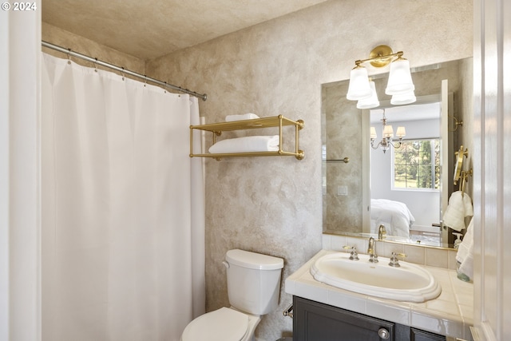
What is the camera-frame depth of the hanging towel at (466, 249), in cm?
110.9
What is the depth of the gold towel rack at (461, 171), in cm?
136.8
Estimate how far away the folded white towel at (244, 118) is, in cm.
174.8
